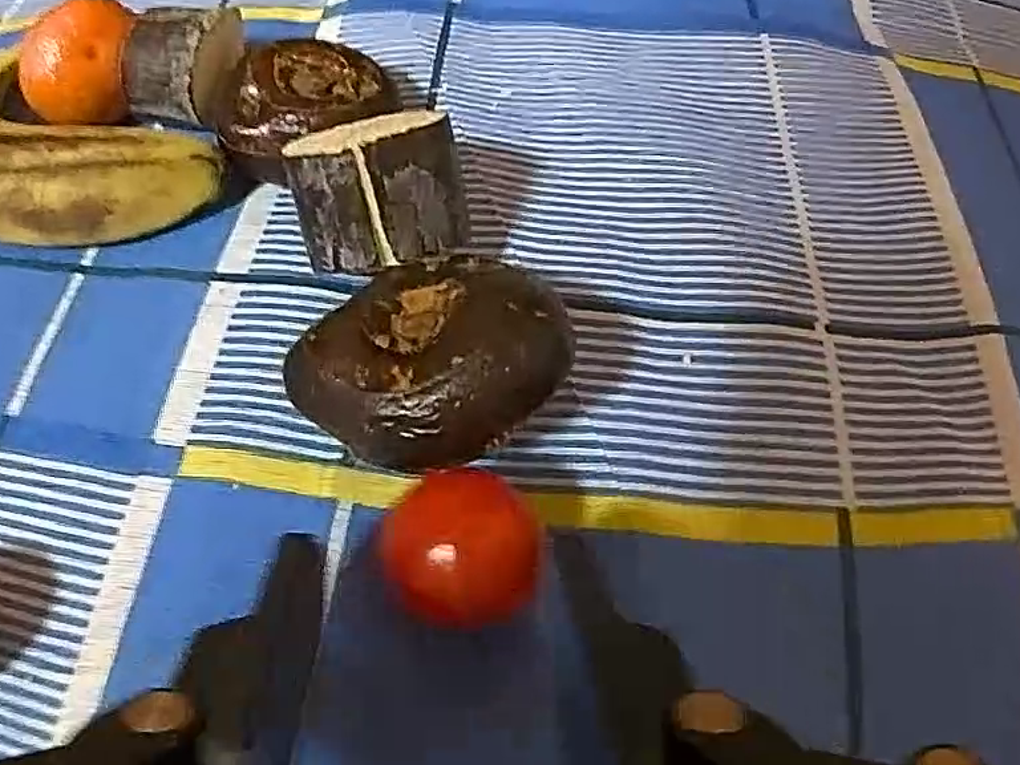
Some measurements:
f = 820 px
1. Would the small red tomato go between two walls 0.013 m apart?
No.
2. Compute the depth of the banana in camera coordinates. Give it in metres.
0.172 m.
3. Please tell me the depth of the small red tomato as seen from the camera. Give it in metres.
0.117 m.
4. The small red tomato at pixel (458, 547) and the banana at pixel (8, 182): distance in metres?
0.136 m.
